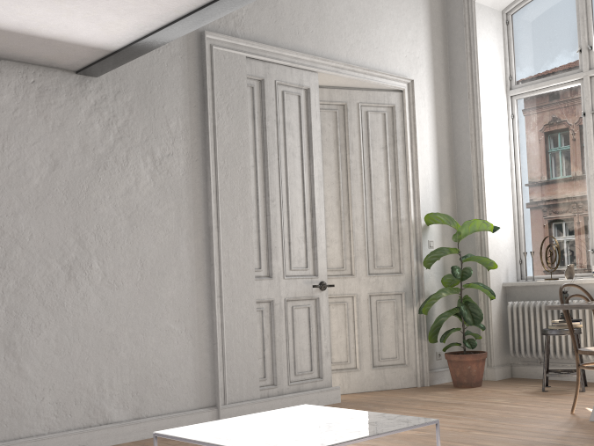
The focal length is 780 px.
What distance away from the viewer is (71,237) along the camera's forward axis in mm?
5153

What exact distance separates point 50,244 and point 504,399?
3.64 metres

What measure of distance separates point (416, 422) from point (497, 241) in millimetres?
4757

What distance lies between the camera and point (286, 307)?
248 inches

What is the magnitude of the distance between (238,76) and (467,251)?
3.00m

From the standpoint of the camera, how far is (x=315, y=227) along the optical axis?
6.57 metres

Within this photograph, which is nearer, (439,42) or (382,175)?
(382,175)

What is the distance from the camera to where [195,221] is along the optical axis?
5.78 m

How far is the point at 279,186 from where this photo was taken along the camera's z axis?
250 inches

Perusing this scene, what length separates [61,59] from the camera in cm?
500

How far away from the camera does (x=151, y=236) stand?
553 centimetres

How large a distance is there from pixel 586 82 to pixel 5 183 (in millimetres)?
5196

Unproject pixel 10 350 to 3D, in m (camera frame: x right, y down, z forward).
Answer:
(-1.74, 0.78, 4.83)

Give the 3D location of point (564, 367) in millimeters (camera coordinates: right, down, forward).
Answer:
(2503, 1347, 7104)

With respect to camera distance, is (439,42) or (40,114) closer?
(40,114)

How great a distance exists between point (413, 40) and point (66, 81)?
3.64 meters

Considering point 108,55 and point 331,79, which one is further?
point 331,79

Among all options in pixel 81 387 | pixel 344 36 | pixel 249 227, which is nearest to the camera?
pixel 81 387

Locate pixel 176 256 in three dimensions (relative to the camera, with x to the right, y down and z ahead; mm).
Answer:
(-862, 241, 5645)

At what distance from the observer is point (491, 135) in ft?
25.2

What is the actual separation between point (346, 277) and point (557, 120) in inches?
103

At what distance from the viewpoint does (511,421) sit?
5.16 metres

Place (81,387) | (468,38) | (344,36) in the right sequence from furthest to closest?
(468,38) → (344,36) → (81,387)
